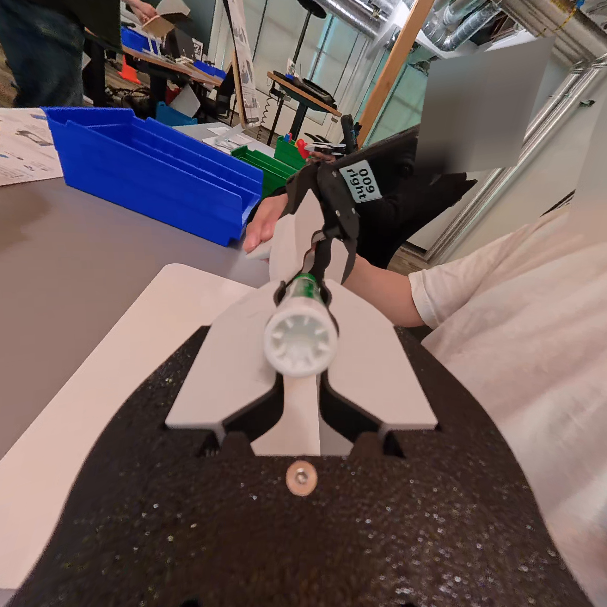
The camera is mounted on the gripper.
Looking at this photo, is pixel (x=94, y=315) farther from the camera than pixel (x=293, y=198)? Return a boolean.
true
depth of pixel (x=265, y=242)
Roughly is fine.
around 8 inches
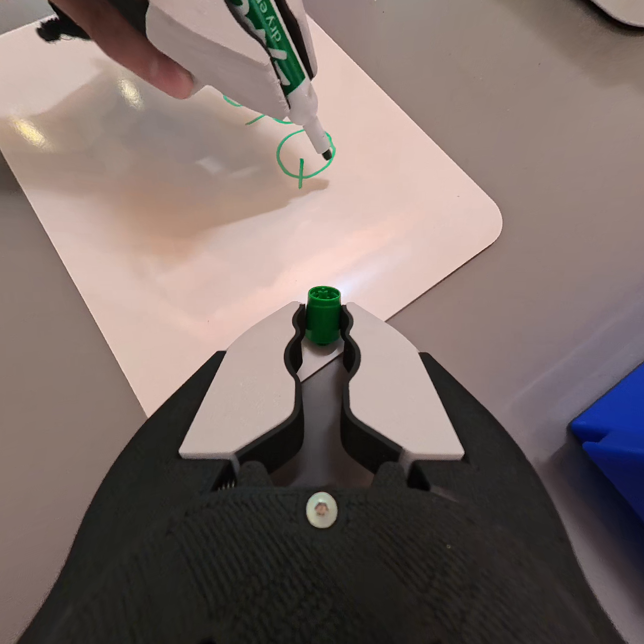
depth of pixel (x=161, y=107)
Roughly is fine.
around 7 inches
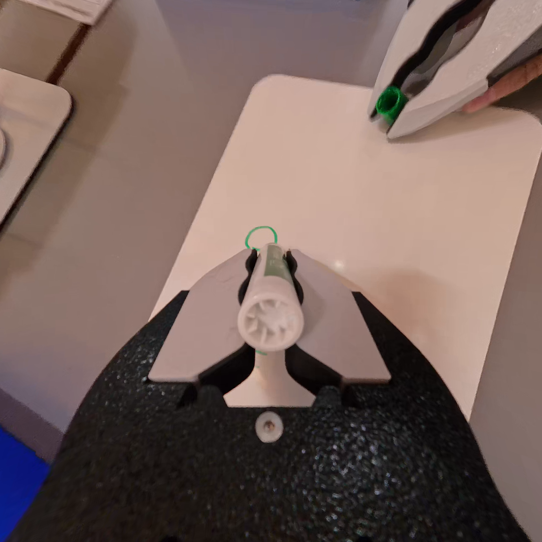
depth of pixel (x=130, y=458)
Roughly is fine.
around 2 inches
